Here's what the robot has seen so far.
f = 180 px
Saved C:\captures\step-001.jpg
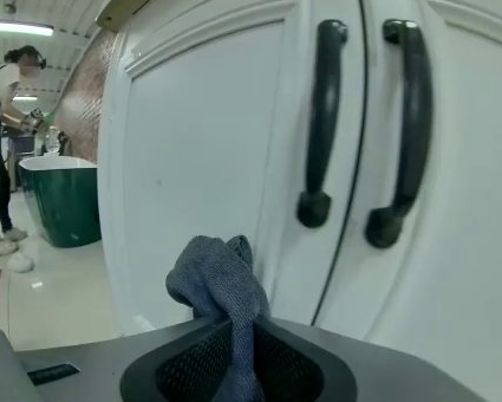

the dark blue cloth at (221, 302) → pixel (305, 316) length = 5.8 cm
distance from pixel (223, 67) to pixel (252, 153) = 7.6 cm
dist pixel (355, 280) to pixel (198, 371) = 9.4 cm
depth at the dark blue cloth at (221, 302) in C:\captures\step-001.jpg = 9.3 cm
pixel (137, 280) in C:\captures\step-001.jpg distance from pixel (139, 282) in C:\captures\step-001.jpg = 0.7 cm
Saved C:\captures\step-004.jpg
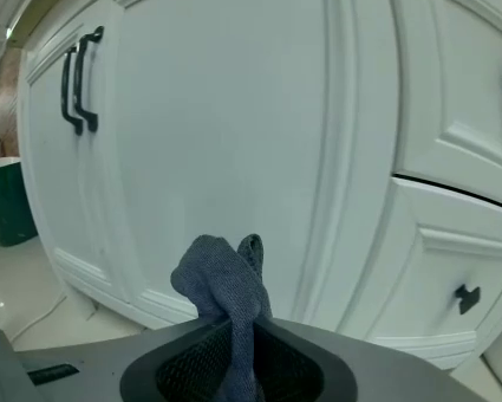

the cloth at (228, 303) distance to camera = 9.3 cm
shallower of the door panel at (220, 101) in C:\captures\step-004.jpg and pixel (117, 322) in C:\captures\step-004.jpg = the door panel at (220, 101) in C:\captures\step-004.jpg
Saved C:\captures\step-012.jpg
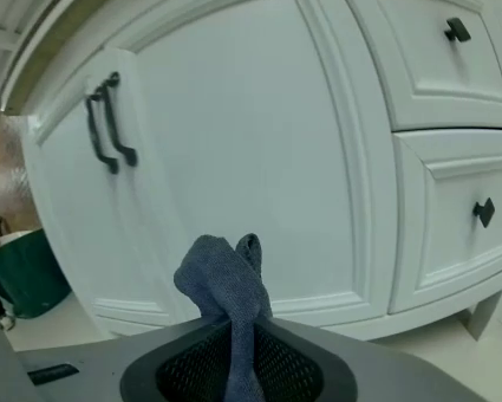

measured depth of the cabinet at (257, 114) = 16.5 cm
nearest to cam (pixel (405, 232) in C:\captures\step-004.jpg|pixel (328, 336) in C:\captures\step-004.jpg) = pixel (328, 336) in C:\captures\step-004.jpg
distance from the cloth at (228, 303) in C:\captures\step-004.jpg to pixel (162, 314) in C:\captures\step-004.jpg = 19.4 cm
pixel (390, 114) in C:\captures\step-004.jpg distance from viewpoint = 10.1 cm
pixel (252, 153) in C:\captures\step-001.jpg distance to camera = 11.7 cm
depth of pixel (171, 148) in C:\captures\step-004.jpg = 14.5 cm
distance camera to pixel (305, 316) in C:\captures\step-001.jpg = 10.3 cm
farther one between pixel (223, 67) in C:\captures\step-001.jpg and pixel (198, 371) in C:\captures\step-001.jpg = pixel (223, 67) in C:\captures\step-001.jpg
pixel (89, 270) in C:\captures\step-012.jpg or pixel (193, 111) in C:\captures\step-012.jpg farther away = pixel (89, 270) in C:\captures\step-012.jpg
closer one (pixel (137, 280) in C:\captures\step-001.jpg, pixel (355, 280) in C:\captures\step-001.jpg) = pixel (355, 280) in C:\captures\step-001.jpg
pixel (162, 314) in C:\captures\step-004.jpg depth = 21.0 cm
